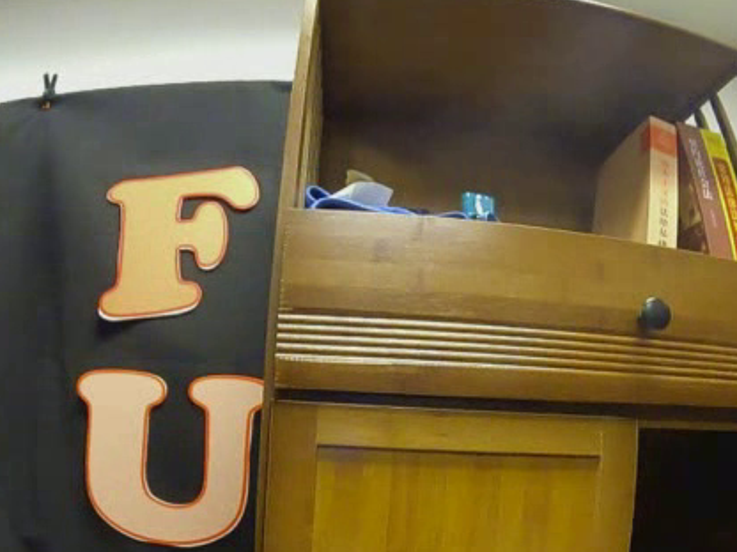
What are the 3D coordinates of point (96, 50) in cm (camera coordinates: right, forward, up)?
(-64.8, 122.0, 69.2)

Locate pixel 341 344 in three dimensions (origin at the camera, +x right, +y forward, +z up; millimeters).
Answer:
(-19, 382, -52)

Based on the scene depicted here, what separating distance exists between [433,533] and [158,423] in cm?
61.4

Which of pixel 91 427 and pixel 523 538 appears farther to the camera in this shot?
pixel 91 427

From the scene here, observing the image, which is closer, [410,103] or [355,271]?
[355,271]

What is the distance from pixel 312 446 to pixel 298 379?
0.053 meters

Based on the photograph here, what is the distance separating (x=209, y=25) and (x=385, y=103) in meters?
0.694

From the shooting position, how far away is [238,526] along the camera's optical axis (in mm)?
788

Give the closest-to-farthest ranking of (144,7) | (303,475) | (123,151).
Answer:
(303,475), (123,151), (144,7)

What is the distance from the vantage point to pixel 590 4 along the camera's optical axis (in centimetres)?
66.6

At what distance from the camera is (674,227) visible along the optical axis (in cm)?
61.2

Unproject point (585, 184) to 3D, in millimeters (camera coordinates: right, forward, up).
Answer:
(357, 889, 186)

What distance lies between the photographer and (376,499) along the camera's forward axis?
357 mm

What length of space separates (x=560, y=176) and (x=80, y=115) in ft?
3.135

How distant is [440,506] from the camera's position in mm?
360

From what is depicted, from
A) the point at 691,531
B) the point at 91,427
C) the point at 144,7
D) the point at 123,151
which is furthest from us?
the point at 144,7

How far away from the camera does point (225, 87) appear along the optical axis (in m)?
1.124

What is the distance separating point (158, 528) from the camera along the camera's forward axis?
2.529 feet

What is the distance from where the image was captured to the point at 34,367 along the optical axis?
856 millimetres

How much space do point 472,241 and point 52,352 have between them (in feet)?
2.573

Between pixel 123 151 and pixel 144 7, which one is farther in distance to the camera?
pixel 144 7

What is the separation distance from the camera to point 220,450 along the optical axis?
2.698 feet

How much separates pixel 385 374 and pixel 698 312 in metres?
0.275
